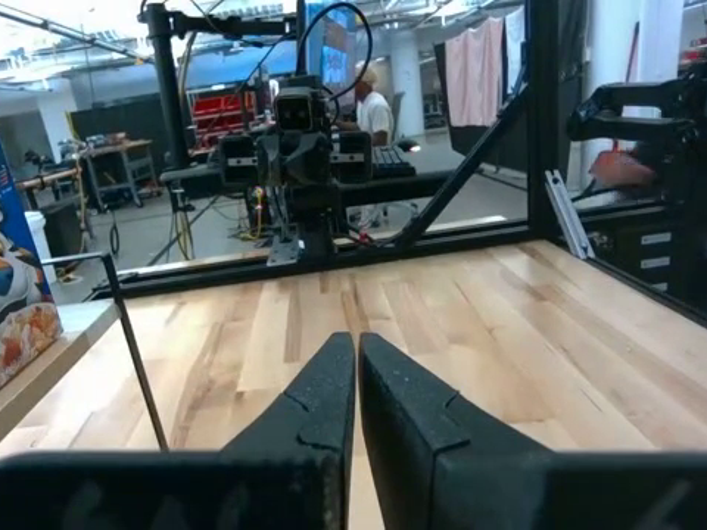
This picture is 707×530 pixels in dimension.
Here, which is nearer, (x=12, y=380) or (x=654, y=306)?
(x=12, y=380)

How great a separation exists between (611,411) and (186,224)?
1.204m

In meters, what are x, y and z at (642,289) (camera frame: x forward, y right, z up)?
(0.577, 0.332, -0.028)

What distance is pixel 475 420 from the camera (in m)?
0.067

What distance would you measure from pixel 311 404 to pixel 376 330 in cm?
48.6

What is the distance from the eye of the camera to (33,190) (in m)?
4.345

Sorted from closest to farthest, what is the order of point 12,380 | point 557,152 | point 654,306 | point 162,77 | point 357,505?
1. point 12,380
2. point 357,505
3. point 654,306
4. point 557,152
5. point 162,77

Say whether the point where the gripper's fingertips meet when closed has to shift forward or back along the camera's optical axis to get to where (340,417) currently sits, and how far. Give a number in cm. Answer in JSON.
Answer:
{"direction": "back", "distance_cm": 4.3}

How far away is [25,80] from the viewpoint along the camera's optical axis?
4313 mm

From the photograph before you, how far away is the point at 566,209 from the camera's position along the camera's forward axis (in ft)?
2.394

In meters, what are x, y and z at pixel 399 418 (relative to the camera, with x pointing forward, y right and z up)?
(0.071, 0.007, -0.023)

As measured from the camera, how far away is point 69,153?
179.70 inches

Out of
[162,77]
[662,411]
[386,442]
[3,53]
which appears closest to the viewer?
[386,442]

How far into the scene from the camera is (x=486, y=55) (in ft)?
15.887

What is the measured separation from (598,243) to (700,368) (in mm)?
406

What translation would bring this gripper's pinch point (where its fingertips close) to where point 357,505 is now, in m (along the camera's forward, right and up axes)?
(0.203, 0.002, -0.139)

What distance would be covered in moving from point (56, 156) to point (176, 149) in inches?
167.07

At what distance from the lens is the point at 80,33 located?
169.74 inches

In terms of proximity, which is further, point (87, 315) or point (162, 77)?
point (162, 77)

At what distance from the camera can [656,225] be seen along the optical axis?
790 mm

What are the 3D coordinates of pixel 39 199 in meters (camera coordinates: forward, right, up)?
(4.396, -3.075, 0.643)

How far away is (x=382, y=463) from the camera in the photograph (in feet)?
0.266

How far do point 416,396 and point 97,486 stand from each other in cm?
4.9

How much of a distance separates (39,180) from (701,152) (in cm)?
509.5

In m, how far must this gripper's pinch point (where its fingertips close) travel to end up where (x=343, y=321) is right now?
0.475

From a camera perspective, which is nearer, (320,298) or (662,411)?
(662,411)

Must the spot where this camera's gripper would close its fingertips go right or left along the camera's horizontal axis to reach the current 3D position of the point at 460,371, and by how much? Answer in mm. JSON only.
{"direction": "right", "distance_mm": 98}
